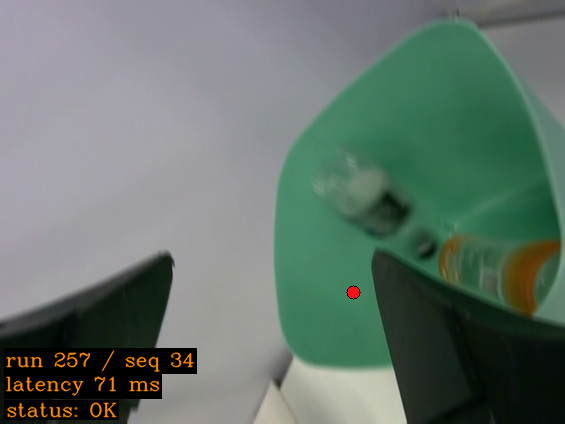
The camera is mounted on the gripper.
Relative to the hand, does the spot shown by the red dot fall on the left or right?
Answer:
right
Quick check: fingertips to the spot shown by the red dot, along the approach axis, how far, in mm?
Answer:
approximately 68 mm
